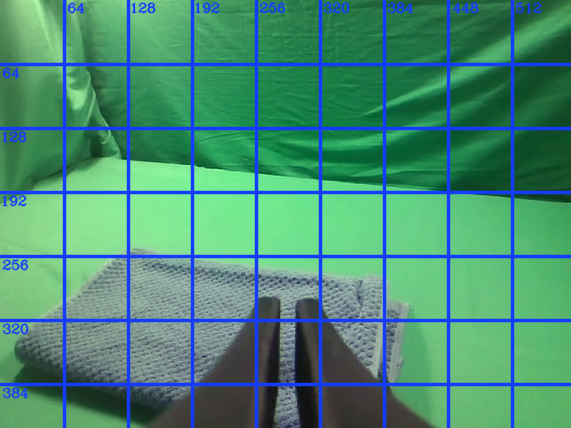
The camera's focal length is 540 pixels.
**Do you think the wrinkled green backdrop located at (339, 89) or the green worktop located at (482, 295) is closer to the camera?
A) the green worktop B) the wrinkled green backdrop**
A) the green worktop

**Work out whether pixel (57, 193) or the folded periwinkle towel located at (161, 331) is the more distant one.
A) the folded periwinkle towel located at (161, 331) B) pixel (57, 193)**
B) pixel (57, 193)

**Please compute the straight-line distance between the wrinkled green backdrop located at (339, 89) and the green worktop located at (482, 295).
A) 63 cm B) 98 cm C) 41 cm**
C) 41 cm

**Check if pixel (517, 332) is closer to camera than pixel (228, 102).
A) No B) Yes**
B) Yes

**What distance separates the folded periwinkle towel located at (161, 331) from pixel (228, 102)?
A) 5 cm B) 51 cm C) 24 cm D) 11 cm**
B) 51 cm

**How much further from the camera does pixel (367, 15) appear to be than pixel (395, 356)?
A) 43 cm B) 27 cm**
B) 27 cm

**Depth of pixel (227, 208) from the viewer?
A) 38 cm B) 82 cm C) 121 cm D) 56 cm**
B) 82 cm

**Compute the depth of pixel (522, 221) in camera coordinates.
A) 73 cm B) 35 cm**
A) 73 cm

